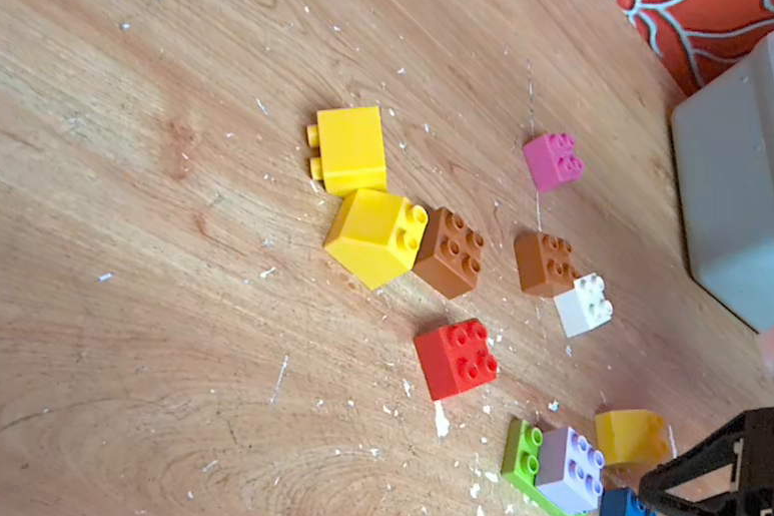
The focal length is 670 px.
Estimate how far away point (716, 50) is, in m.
0.728
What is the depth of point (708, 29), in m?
0.707
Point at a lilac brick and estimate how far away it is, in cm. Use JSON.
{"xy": [573, 462], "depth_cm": 35.9}
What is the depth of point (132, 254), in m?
0.245
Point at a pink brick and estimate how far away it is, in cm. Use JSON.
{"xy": [553, 157], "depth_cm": 45.1}
